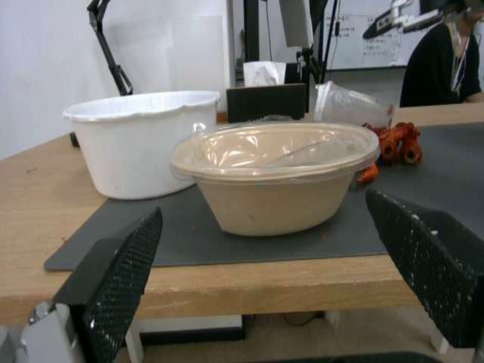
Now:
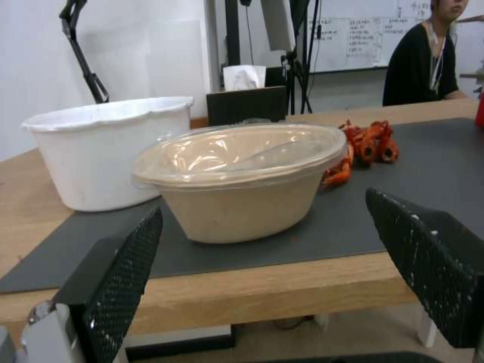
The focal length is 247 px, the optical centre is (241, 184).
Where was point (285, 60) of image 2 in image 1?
[301, 56]
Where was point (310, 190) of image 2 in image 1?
[342, 189]
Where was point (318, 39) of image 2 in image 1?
[336, 35]
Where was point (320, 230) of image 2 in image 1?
[350, 228]
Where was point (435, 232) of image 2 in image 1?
on the gripper
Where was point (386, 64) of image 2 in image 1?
[405, 64]
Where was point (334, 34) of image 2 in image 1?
[351, 31]
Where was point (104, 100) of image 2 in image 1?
[127, 91]
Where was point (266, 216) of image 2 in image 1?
[300, 211]
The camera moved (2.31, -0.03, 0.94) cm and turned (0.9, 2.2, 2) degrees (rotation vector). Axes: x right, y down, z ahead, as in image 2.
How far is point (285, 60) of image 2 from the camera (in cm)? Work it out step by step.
Match in image 1: (301, 56)
Lens distortion: small, but non-square pixels can throw off triangulation
Depth by eye ≈ 224.6 cm
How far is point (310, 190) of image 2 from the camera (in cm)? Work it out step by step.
Match in image 1: (342, 189)
Lens distortion: small
Corrected for the turn = (342, 189) rotated by (-0.9, -2.2, -2) degrees = (331, 189)
Parallax in x = 331 - 310 = 21 px
Pixels from centre = 331 - 241 = 90 px
Depth = (focal length × move right - pixels from centre × move ahead) / parallax = (247 × 2.31 - 90 × 0.94) / 21 = (570.57 - 84.6) / 21 = 485.97 / 21 = 23.1 cm
